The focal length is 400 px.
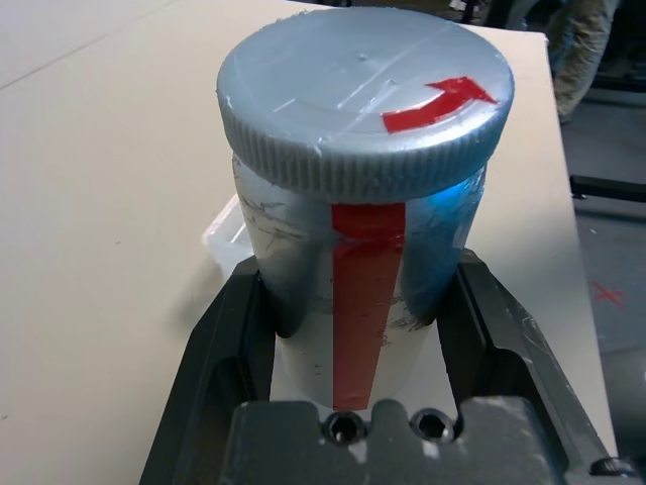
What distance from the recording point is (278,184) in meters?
0.068

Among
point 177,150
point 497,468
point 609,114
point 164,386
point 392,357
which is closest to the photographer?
point 497,468

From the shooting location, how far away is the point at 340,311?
0.088 meters

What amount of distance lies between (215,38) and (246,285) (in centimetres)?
55.8

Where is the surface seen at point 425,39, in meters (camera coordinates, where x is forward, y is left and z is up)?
(0.076, -0.020, 0.040)

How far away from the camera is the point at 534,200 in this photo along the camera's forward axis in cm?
33.9

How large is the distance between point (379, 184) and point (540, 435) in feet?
0.148

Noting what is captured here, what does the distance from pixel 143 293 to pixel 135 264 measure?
2.7cm

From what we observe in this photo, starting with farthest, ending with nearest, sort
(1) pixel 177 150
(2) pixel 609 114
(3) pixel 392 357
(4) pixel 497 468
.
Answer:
(2) pixel 609 114, (1) pixel 177 150, (3) pixel 392 357, (4) pixel 497 468

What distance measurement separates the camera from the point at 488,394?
8.4 centimetres

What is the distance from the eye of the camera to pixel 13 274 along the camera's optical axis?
0.254 meters

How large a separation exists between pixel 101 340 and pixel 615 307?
119.5 cm

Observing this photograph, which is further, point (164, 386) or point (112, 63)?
point (112, 63)

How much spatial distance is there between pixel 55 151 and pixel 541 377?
0.406 m

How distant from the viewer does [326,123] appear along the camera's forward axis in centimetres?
6.2

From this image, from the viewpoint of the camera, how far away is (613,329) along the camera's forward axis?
98.1 centimetres

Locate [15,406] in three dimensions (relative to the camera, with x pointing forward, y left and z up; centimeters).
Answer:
(20.0, 15.7, -8.2)

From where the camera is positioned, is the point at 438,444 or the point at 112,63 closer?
the point at 438,444

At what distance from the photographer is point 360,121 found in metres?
0.062

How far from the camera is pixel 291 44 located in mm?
77

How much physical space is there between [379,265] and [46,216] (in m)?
0.306

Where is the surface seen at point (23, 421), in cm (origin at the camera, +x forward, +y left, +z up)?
(19.5, 14.9, -8.7)
